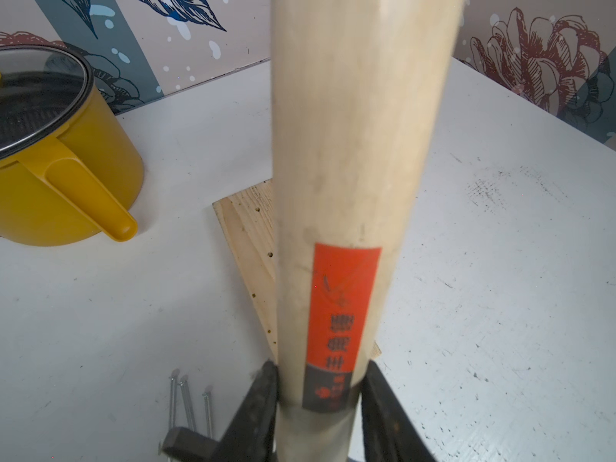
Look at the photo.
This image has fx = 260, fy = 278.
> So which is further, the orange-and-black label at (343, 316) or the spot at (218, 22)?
The farther one is the spot at (218, 22).
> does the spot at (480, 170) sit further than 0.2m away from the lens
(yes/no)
Yes.
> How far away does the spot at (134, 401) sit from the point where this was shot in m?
I'd estimate 0.230m.
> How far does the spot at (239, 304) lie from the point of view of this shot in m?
I'd say 0.270m.
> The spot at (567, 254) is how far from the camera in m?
Maybe 0.298m.
